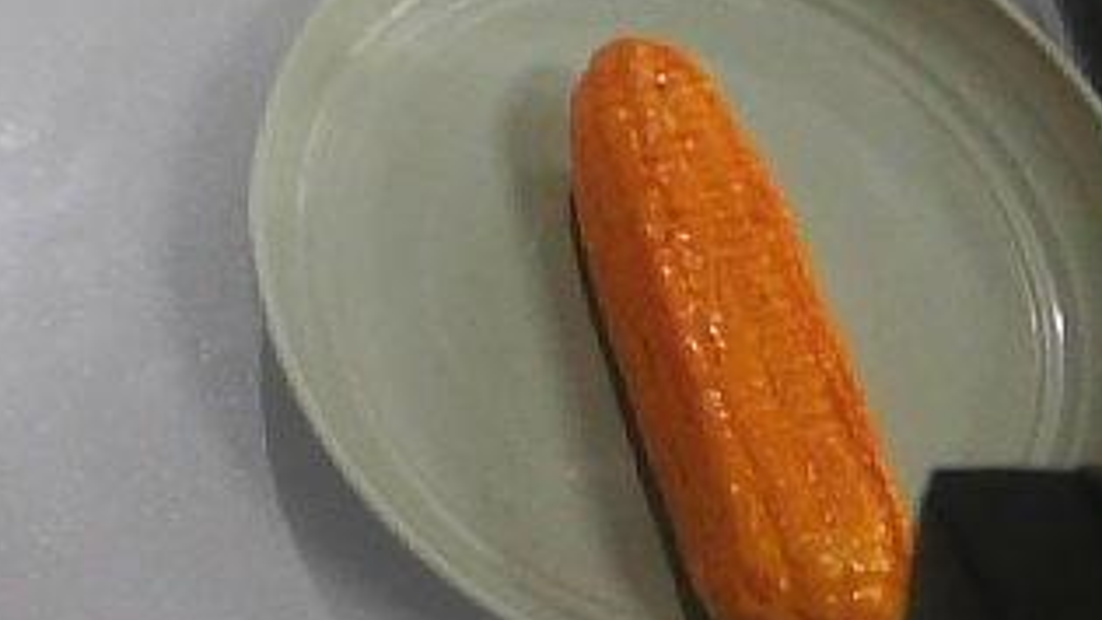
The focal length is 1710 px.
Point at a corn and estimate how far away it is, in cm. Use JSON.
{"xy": [750, 415], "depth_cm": 31.4}
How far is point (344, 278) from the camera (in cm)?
34.9
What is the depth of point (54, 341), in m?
0.344
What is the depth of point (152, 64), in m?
0.383
